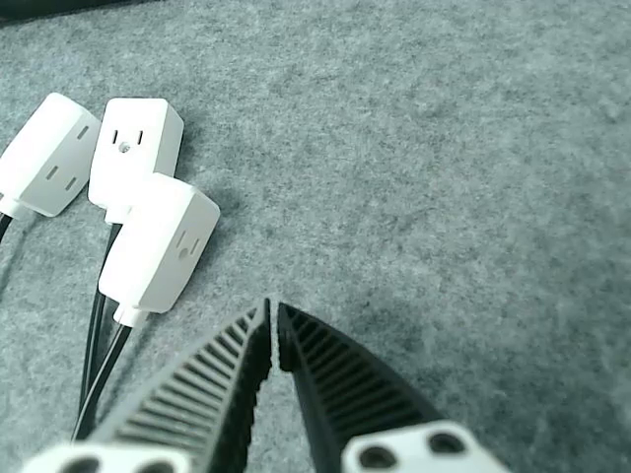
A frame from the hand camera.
From the viewpoint of this photo, pixel [414, 456] is 2.8 inches away.
Looking through the camera, pixel [330, 232] is about 7.2 inches away.
The camera sees pixel [502, 143] at a depth of 7.2 inches.
The camera sees pixel [321, 241] at a depth of 7.1 inches.
As the crow flies, pixel [311, 360] to pixel [338, 103] is 5.3 inches.
Measured from the camera, pixel [132, 307] is 6.3 inches away.
